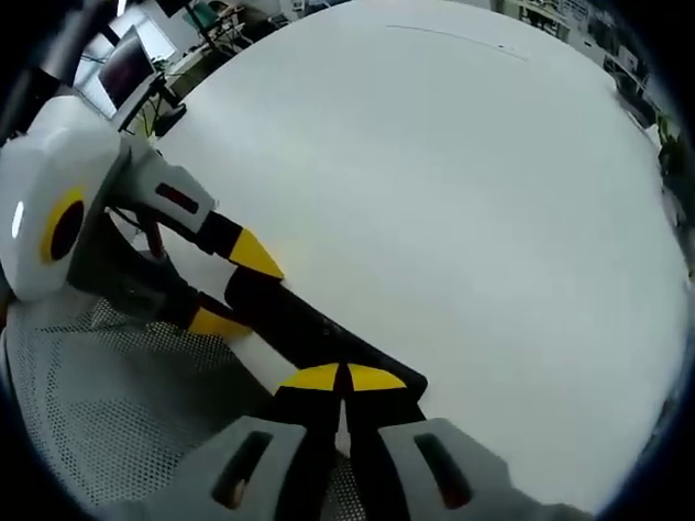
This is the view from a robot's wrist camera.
depth order the spot at pixel (289, 76) vs the table at pixel (467, 204) - farther: spot at pixel (289, 76)
distance from camera to the spot at pixel (291, 210) (cm): 17.8
depth reading for the remote at pixel (313, 331) (cm): 13.2
camera range to the spot at pixel (533, 165) (cm): 14.0
the spot at pixel (529, 299) z-depth (cm): 11.7
closest between the spot at pixel (473, 215) and the spot at pixel (513, 294): spot at pixel (513, 294)
